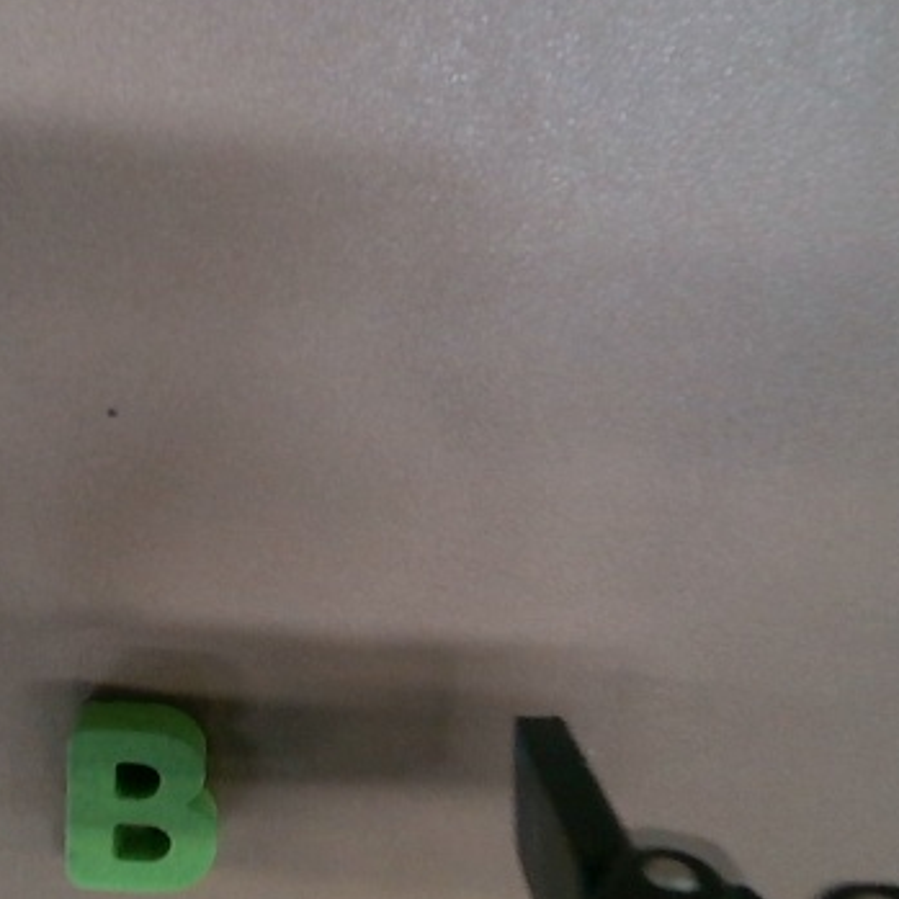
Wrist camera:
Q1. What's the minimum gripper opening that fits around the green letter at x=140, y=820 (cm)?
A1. 2.3 cm

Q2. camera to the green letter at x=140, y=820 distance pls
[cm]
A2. 16.2 cm

